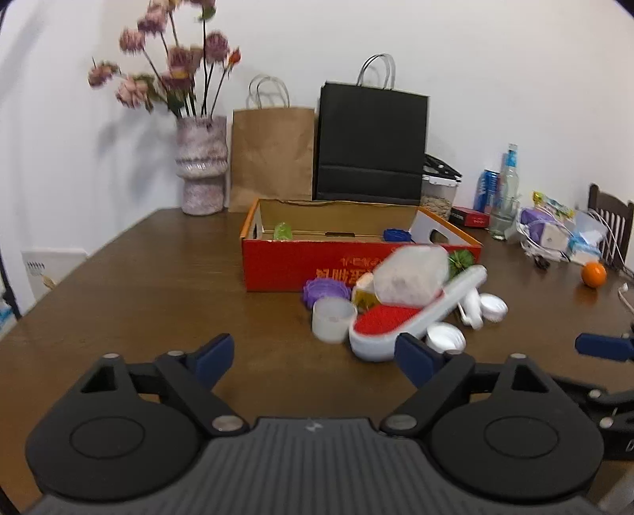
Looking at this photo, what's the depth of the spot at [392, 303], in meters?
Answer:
Roughly 0.285 meters
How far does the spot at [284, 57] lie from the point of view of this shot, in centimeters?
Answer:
Roughly 61.4 centimeters
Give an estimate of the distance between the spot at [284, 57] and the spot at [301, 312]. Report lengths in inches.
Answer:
Roughly 25.6 inches
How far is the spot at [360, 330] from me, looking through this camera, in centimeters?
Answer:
Roughly 26.0 centimeters
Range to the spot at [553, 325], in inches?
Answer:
Roughly 12.2 inches
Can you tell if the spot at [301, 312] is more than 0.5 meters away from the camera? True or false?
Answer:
False
